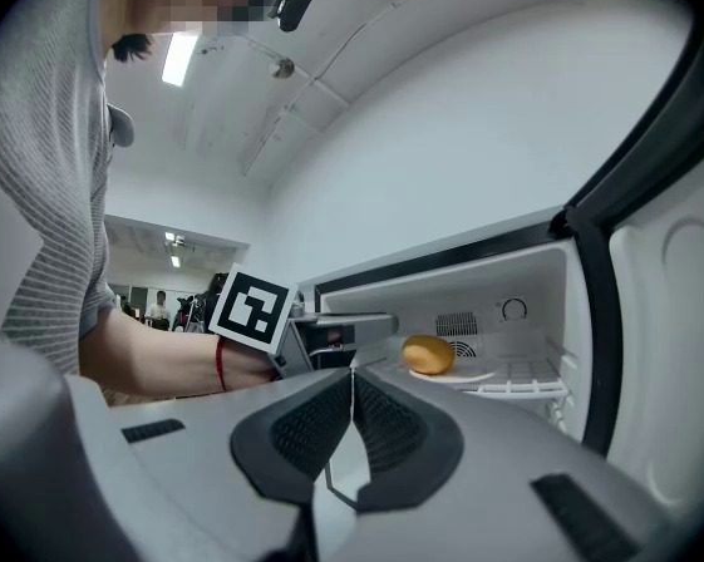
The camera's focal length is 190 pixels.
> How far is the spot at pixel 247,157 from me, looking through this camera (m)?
Somewhere near 2.1 m.
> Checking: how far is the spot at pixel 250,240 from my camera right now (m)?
About 2.3 m.
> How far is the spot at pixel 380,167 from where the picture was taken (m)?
Estimated at 1.1 m.
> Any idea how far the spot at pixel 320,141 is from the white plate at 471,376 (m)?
That's roughly 2.2 m.
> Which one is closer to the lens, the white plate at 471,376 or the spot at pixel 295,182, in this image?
Pretty sure it's the white plate at 471,376.
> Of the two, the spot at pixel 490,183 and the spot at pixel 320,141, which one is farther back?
The spot at pixel 320,141 is further away.
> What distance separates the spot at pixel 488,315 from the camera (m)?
Somewhere near 0.3 m.
